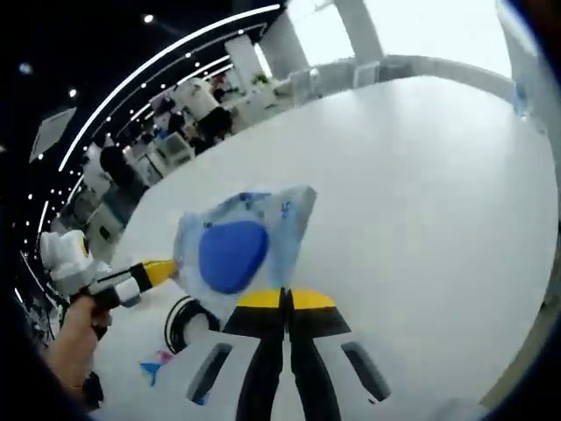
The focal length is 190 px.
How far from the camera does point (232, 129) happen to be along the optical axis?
8.982ft

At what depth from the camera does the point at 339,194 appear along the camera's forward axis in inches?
12.62

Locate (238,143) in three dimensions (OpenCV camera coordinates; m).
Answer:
(-0.201, -0.278, 0.765)

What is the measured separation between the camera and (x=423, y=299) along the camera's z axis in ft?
0.483

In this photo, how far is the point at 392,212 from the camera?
25.0 cm

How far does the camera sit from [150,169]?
9.052 ft

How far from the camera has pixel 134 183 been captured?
6.906 feet

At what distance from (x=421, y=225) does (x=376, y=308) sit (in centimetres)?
13.5

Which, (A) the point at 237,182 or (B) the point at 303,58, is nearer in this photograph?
(A) the point at 237,182

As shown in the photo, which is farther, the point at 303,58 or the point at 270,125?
the point at 303,58

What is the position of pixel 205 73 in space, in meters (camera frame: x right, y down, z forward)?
(-2.349, -3.960, 4.085)

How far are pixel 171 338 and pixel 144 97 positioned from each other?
6062mm

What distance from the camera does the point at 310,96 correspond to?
2153mm

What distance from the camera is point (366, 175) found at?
0.329m

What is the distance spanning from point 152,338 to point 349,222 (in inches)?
16.28

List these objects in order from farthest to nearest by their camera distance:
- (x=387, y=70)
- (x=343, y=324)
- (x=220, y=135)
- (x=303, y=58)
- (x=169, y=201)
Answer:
1. (x=303, y=58)
2. (x=220, y=135)
3. (x=387, y=70)
4. (x=169, y=201)
5. (x=343, y=324)

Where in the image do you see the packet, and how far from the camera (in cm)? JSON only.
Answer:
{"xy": [235, 251], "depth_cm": 16.9}

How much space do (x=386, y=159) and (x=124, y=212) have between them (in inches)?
129.61
